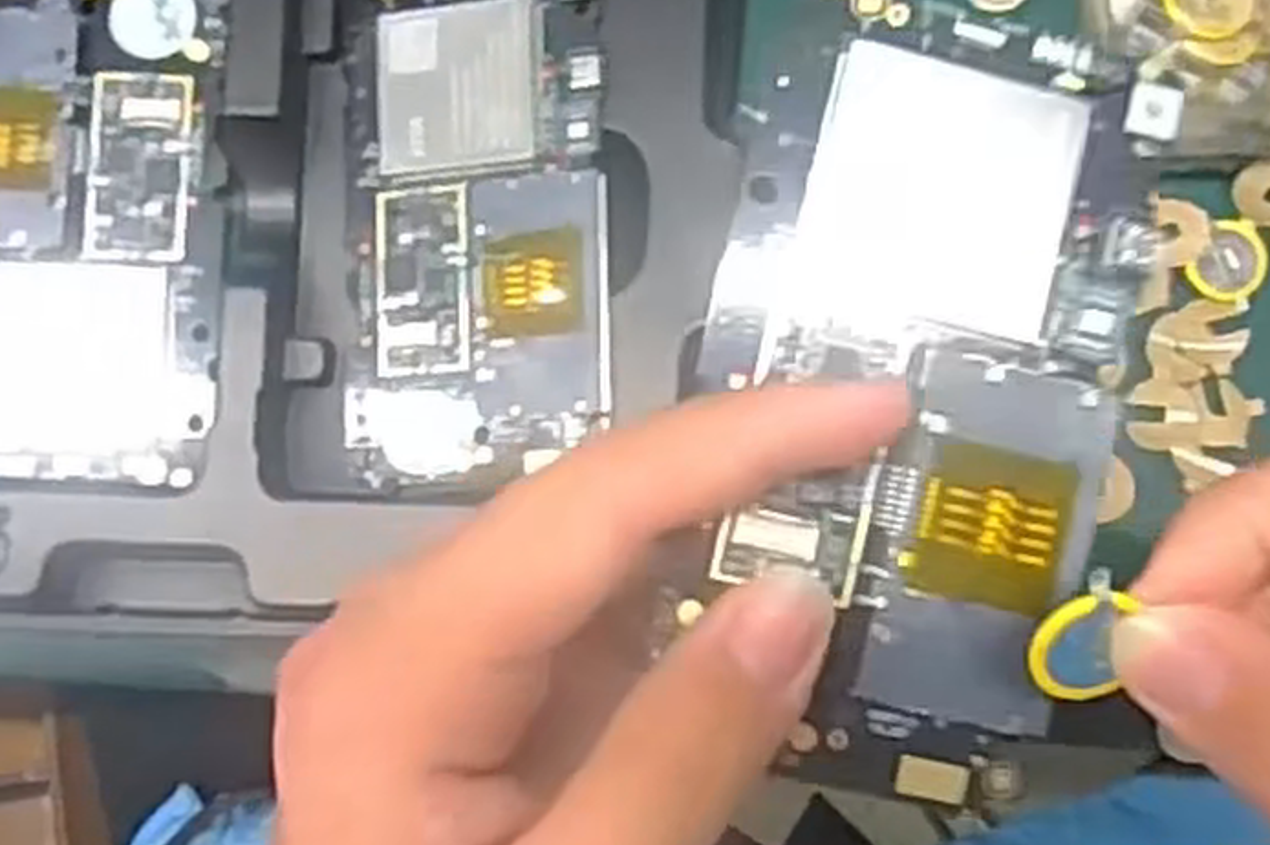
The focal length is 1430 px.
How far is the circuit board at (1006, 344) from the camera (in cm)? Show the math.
Edges: (957, 11), (907, 801)
True size: about 12.8 cm
Size in pixels = sqrt((957 - 907)^2 + (801 - 11)^2) = 792 px
Distance = focal length * true size / size in pixels = 1430 * 12.8 / 792 = 23.1 cm
